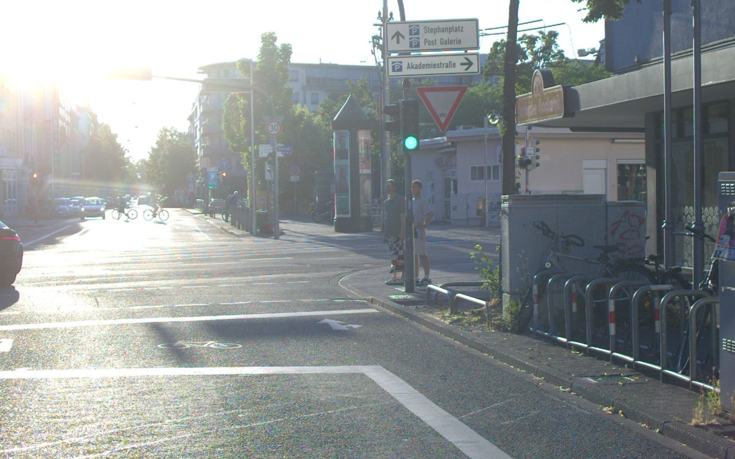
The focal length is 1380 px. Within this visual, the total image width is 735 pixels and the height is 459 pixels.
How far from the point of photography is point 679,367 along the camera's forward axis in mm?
10868

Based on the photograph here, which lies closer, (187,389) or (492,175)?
(187,389)

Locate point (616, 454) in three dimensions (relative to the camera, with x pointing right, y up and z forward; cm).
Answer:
(153, -137, 849)

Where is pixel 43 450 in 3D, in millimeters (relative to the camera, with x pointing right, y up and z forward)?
(-1972, -1339, 8403)

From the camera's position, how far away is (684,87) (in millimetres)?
18470

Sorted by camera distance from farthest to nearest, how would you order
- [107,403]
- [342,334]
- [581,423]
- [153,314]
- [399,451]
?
1. [153,314]
2. [342,334]
3. [107,403]
4. [581,423]
5. [399,451]

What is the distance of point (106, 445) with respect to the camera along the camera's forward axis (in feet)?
28.0

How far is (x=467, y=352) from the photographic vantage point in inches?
558

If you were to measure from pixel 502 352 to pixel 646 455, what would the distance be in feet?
16.7

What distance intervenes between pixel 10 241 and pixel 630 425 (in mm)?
16623

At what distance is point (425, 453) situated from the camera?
8.50 m

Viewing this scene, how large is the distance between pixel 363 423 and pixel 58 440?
81.8 inches

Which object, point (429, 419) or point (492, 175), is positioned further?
point (492, 175)

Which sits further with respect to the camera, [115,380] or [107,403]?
[115,380]

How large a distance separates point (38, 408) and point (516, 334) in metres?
6.18

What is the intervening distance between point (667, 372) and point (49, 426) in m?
4.91

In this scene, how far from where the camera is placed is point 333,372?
12.5m

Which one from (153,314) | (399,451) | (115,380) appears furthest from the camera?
(153,314)

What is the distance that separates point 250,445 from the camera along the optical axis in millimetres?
8661

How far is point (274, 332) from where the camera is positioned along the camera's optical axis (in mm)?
16180

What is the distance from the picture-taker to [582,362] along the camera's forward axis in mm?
12461

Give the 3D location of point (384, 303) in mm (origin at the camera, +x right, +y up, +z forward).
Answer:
(251, -1111, 20903)

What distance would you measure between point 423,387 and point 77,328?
246 inches
